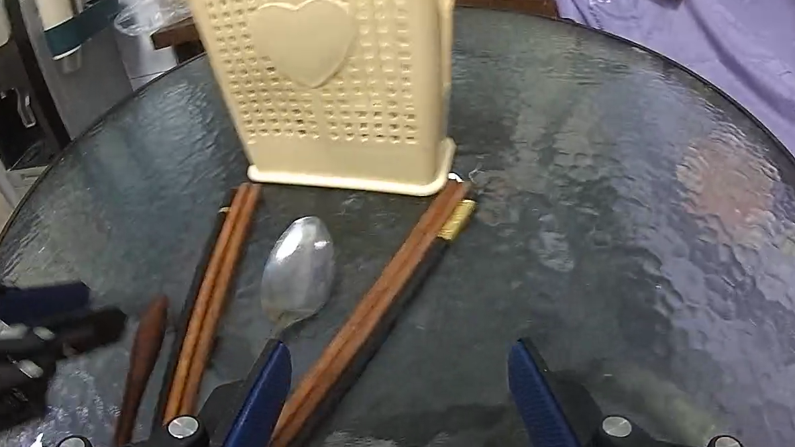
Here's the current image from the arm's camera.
Q: If the items were listed from top to bottom as they appear in the image, would the short brown wooden handle at 143,361 come after the metal spoon at 299,274?
A: Yes.
Q: So that the arms' paths don't cross, which object should the left-hand arm in the image handle, the metal spoon at 299,274 or the short brown wooden handle at 143,361?
A: The short brown wooden handle.
Q: If a divider is placed between the metal spoon at 299,274 and the short brown wooden handle at 143,361, on which side of it in the image does the short brown wooden handle at 143,361 end up, left or right?
A: Left.
Q: If this picture were rotated 90 degrees clockwise, which of the short brown wooden handle at 143,361 or the metal spoon at 299,274 would be further left?
A: The short brown wooden handle.
